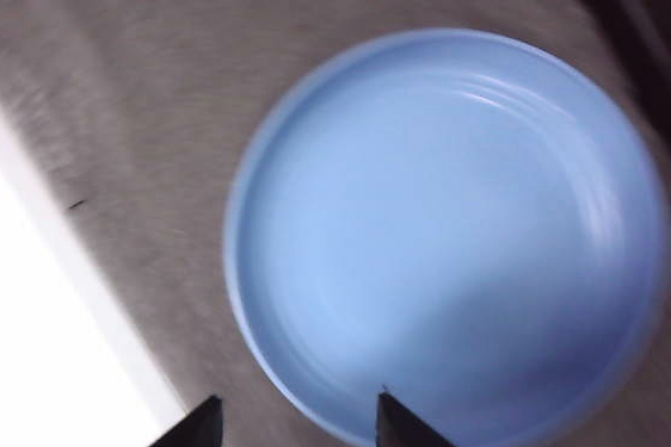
alignment move for the blue plate at 447,219 (m)? A rough figure will do. right: 0.07 m, then up: 0.01 m
Depth estimate for the blue plate at 447,219, please. I need it in m. A rough figure will do. 0.26 m
